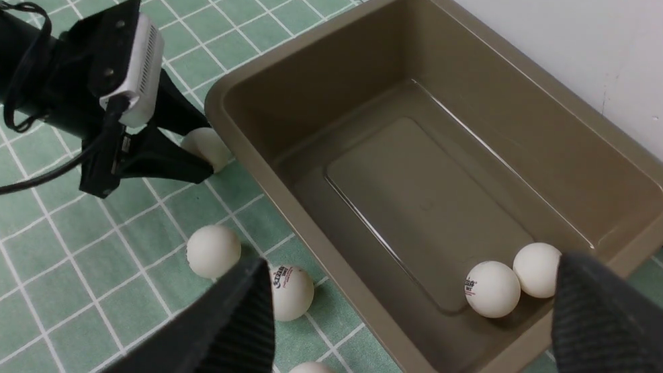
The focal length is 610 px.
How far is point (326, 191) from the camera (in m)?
0.518
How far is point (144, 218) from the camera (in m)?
0.500
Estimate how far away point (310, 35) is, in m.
0.509
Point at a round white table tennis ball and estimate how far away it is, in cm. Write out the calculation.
Position in the image: (491, 287)
Edge pixels: (472, 269), (512, 309)
Span in the image = √((512 - 472)² + (309 - 269)²) = 57 px
Physical span ≈ 3.9 cm
Depth = focal length × physical span / span in the image = 610 × 3.9 / 57 = 41.7 cm
